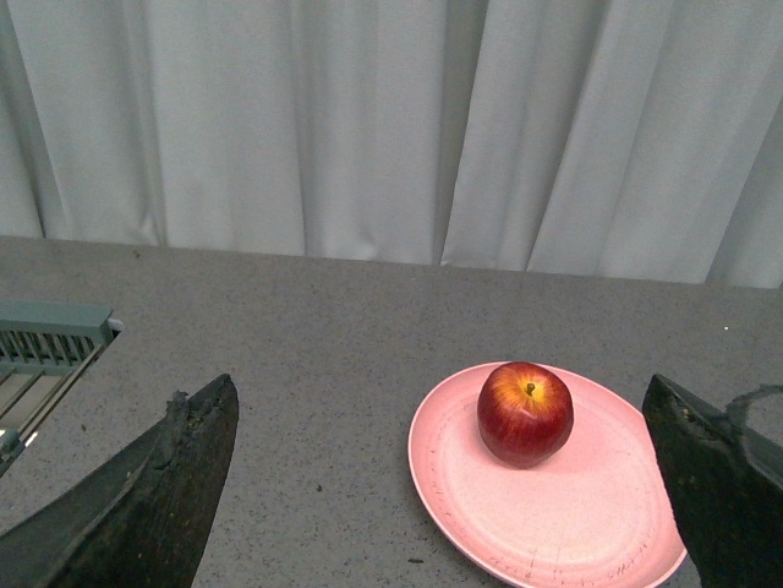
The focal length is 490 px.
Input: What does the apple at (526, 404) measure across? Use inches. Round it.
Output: about 3 inches
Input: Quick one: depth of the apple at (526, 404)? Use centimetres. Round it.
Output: about 38 centimetres
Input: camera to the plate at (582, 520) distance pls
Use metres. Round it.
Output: about 0.38 metres
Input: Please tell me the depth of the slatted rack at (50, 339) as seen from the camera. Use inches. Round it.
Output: about 22 inches
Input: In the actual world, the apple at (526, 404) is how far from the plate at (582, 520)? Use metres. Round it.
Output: about 0.10 metres
